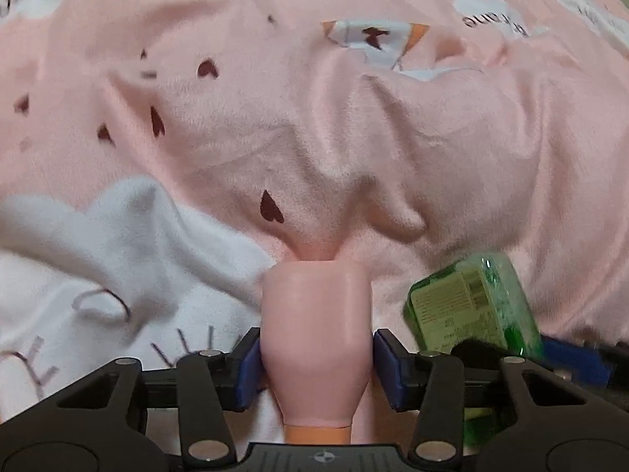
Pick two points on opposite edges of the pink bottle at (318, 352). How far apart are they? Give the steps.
Actual size ~ 3.7 cm
Opposite edges: (261, 352), (371, 352)
Apparent size = 371 - 261 = 110 px
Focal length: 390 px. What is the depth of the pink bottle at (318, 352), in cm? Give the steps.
Depth = focal length * actual size / apparent size = 390 * 3.7 / 110 = 13.1 cm
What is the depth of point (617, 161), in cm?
14.0
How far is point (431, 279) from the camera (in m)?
0.151
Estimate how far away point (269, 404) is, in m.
0.141
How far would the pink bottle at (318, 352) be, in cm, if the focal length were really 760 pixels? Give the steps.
Depth = focal length * actual size / apparent size = 760 * 3.7 / 110 = 25.6 cm
